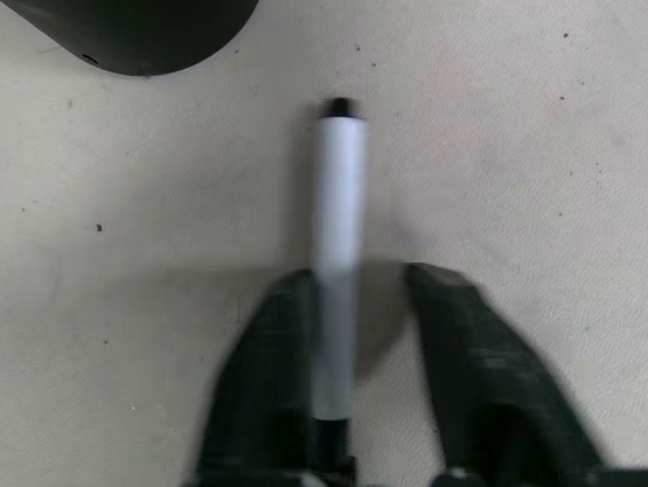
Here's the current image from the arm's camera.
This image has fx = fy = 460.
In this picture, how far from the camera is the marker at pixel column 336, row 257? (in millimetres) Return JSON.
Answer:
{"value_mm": 103}
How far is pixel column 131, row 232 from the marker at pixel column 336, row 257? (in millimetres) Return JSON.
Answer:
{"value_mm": 51}
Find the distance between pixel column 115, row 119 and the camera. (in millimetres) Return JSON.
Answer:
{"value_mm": 114}
